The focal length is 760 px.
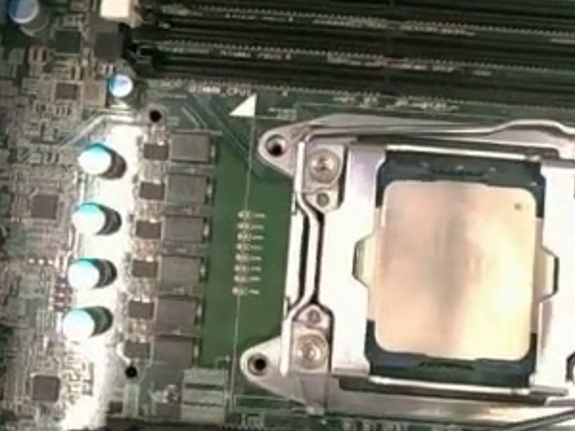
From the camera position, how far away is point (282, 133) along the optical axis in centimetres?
19.6

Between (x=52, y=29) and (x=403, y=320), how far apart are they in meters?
0.12

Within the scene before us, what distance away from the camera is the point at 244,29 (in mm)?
197

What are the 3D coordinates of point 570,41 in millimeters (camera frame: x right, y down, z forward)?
(74, -46, 195)

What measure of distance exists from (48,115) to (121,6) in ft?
0.12

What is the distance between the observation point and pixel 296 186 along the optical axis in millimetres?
192

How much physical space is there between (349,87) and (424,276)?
5.2 centimetres

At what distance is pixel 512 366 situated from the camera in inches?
7.40

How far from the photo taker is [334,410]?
0.634 ft

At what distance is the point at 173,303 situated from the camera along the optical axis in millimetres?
191

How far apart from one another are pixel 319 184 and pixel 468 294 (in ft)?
0.15

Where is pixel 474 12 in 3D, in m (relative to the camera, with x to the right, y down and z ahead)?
(0.049, -0.053, 0.196)

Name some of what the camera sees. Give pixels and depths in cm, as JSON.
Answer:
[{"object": "cpu cover", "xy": [326, 261], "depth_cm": 19.1}]

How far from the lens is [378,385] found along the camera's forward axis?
0.629 feet

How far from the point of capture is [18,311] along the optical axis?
19.7 centimetres
